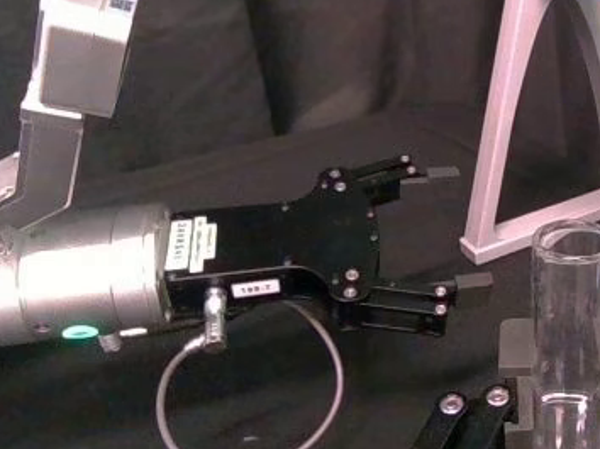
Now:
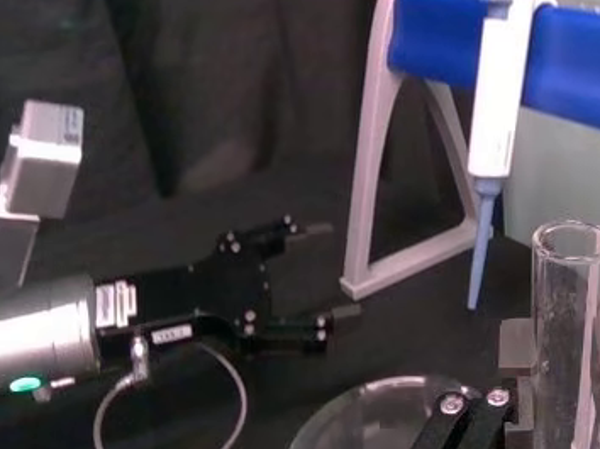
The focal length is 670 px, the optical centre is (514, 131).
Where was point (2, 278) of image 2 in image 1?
[49, 196]
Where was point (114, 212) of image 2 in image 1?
[225, 147]
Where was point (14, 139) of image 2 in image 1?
[44, 1]
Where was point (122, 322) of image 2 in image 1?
[197, 267]
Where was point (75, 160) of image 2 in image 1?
[122, 35]
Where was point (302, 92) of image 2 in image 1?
[426, 30]
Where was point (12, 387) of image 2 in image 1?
[65, 333]
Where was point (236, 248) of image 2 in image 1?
[340, 187]
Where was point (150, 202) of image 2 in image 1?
[262, 139]
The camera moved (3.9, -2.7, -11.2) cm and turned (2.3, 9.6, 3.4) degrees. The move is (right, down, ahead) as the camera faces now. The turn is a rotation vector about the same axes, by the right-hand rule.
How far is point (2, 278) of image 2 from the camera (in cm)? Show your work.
In image 1: (49, 196)
Lens distortion: too large to triangulate
Estimated depth: about 33.2 cm
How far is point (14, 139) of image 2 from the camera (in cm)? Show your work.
In image 1: (44, 1)
Lens distortion: too large to triangulate
Estimated depth: about 29.8 cm
